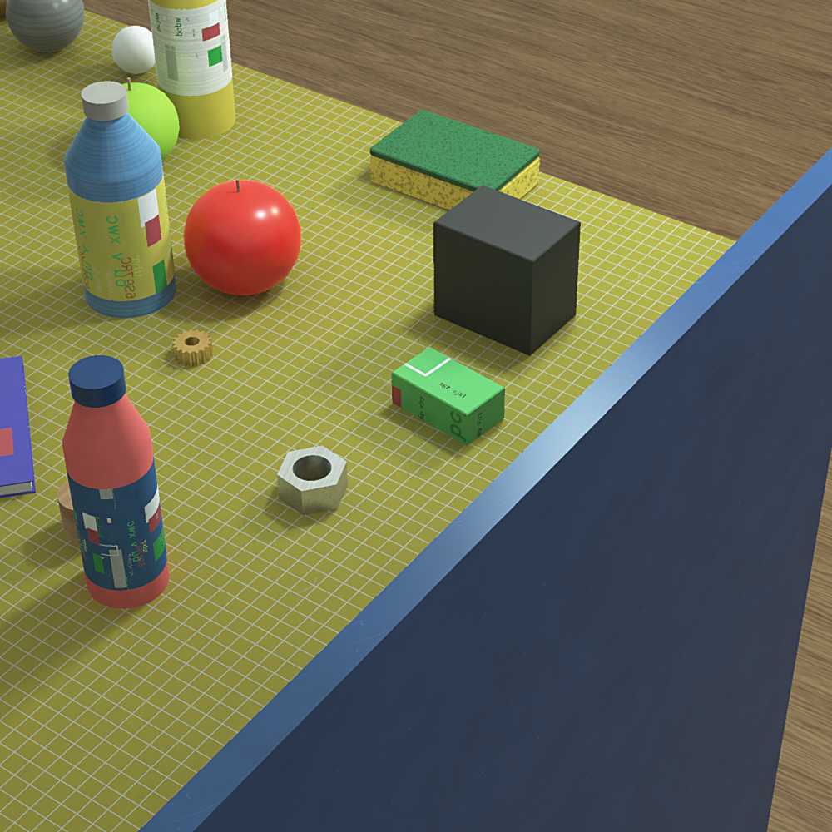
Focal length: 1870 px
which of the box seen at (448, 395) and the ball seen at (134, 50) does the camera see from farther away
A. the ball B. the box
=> A
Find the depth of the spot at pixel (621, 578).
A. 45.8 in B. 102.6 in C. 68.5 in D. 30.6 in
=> A
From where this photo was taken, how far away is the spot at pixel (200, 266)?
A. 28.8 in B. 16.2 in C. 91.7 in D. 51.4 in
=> D
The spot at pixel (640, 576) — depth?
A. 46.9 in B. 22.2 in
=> A
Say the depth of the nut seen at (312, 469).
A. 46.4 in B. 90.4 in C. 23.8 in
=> A
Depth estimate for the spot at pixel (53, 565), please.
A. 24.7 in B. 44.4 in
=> B
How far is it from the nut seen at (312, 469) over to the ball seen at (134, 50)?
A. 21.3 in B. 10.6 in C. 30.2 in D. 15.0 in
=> A
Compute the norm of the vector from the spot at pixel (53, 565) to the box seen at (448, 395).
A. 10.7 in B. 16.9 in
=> A
